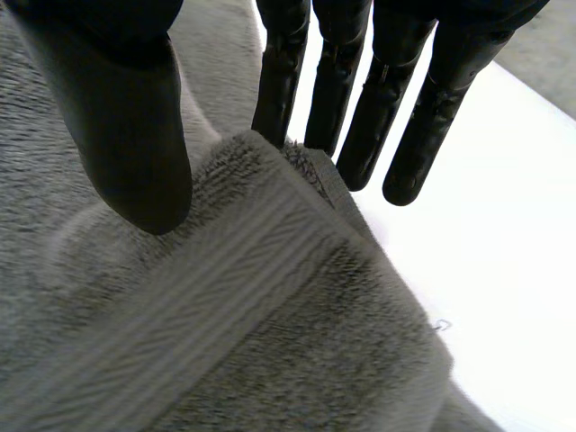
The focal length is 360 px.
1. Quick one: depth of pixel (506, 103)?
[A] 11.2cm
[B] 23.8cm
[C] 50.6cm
C
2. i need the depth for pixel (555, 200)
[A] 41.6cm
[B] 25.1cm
A
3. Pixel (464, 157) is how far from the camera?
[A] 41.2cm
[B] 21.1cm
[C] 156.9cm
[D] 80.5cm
A
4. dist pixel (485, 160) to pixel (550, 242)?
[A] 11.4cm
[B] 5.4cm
A
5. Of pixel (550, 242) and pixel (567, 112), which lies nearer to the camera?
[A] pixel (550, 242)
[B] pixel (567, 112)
A
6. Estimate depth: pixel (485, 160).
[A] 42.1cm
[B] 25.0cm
A
